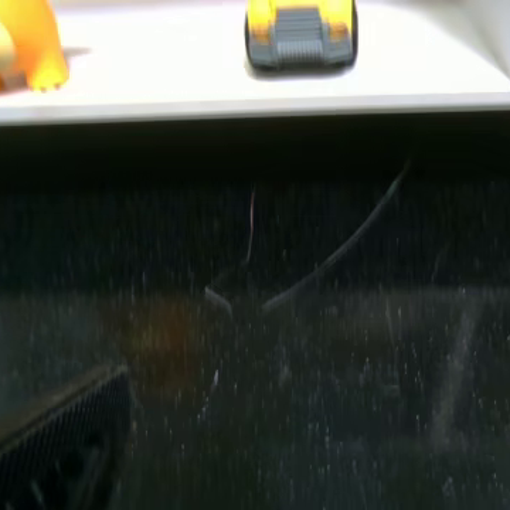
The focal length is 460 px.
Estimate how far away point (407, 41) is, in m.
0.302
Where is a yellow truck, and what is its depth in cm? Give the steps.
Location: (299, 30)
Opposite edges: (245, 34), (357, 34)
Apparent span = 357 − 245 = 112 px
Actual span ≈ 6.3 cm
Depth = focal length × actual span / apparent span = 460 × 6.3 / 112 = 25.9 cm
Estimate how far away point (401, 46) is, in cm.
29.7
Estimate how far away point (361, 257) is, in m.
0.292
